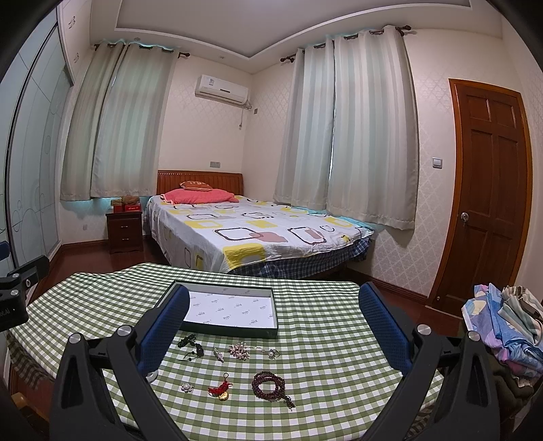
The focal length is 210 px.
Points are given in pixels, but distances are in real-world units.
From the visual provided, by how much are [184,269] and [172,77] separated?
9.324 ft

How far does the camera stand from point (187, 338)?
0.405 metres

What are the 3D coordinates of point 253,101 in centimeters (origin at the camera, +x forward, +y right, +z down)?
(299.8, -35.3, -209.5)

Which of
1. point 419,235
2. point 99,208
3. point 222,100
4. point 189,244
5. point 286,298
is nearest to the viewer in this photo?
point 286,298

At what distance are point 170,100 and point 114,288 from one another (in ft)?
8.944

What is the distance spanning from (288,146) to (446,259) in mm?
2075

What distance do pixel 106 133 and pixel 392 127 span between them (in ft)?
10.056

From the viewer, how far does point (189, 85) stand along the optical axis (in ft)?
7.615

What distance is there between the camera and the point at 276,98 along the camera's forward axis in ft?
8.621

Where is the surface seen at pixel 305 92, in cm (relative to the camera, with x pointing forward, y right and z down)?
(207.9, 37.2, -160.6)

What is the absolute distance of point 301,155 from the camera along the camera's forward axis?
2.217 metres

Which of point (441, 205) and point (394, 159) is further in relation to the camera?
point (394, 159)

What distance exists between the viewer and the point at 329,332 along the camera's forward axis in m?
0.491

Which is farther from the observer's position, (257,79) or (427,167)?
(257,79)

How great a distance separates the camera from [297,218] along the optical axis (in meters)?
1.803

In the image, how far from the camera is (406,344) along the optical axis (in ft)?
0.206

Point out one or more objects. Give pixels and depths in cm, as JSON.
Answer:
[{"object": "box", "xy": [238, 331], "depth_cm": 44.7}]

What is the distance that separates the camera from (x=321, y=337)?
1.549 feet
